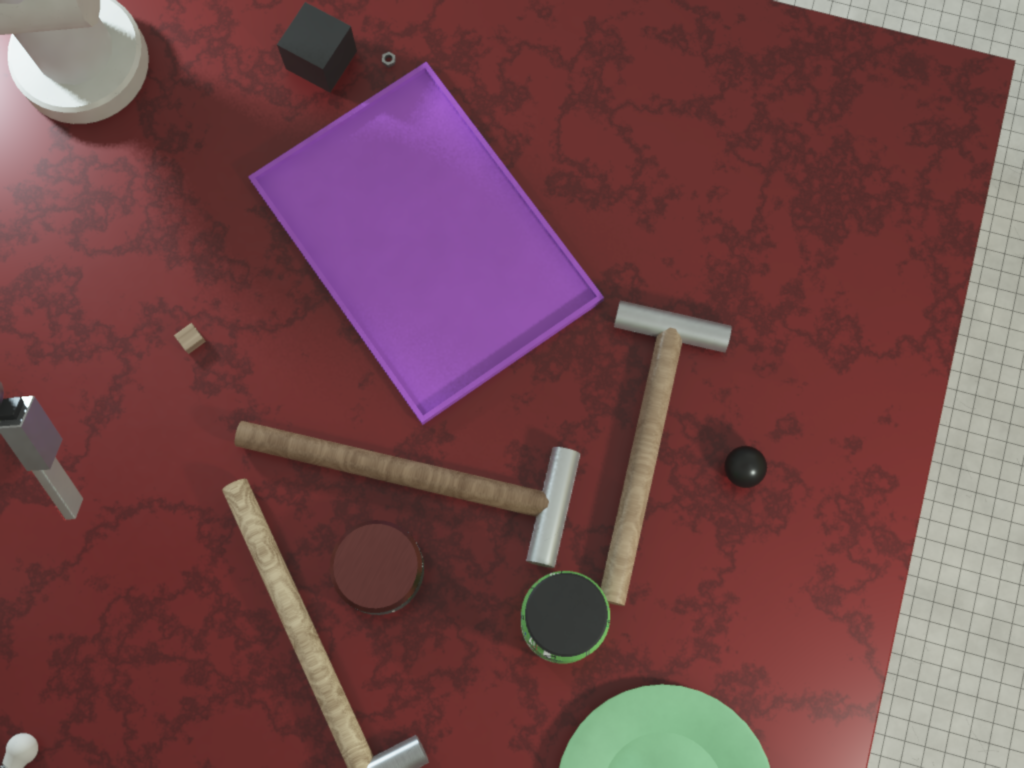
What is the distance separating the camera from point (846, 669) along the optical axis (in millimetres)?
1242

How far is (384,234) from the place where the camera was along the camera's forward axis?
1.336m

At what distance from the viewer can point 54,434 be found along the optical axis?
1027 mm

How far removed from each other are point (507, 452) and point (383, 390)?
0.135m

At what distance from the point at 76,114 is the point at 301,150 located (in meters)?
0.225

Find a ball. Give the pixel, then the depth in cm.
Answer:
[745,466], 124.5 cm

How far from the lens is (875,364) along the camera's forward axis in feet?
4.289

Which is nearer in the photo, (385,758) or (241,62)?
(385,758)

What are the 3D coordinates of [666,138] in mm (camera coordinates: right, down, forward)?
(157, -249, 1361)

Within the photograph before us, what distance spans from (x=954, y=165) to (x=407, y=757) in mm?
788

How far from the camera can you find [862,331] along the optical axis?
131.5 cm

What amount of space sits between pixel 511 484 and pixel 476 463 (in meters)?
0.045

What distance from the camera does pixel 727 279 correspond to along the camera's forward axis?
1.327 m

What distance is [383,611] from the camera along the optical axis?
122.4 cm

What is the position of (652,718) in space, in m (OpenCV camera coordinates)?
(0.128, 0.305, 1.223)

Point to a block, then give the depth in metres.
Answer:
(189, 338), 1.302 metres

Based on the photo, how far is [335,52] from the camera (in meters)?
1.330

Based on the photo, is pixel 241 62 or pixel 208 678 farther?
pixel 241 62
